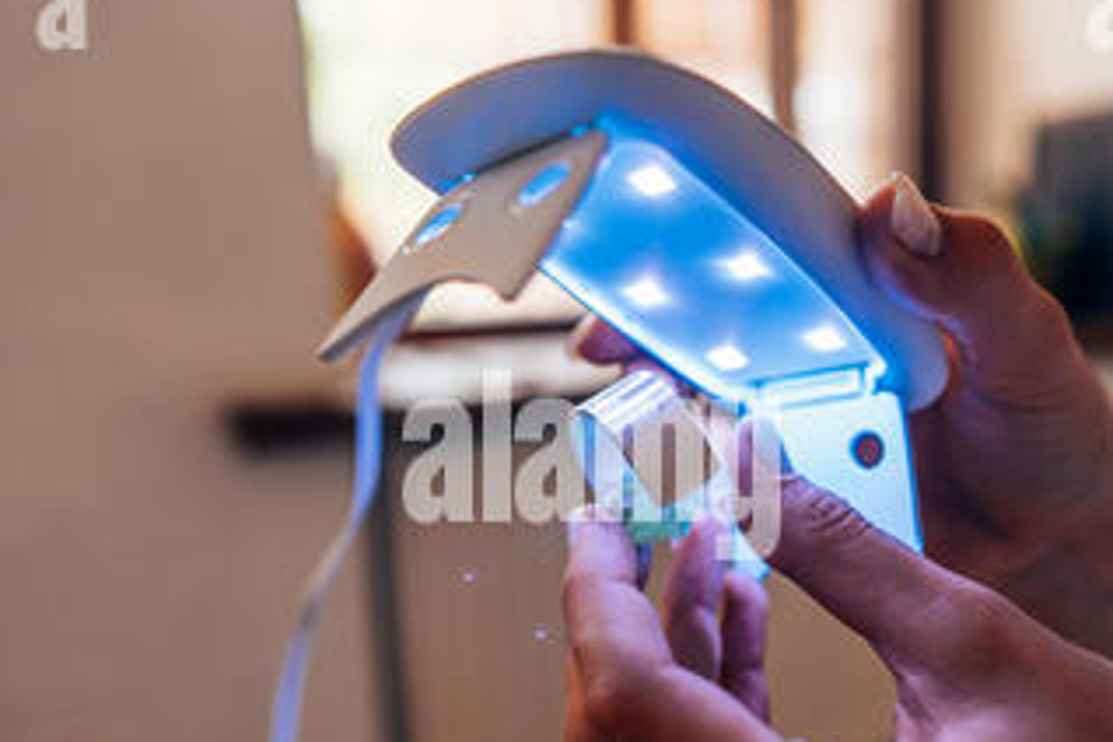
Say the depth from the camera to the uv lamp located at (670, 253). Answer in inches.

9.6 inches.

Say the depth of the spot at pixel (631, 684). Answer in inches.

8.7 inches.

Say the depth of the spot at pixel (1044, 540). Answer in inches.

13.9 inches.

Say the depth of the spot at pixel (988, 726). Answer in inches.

8.7 inches.

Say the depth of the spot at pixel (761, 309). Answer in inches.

10.1 inches.

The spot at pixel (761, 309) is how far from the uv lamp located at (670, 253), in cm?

2.7 centimetres.

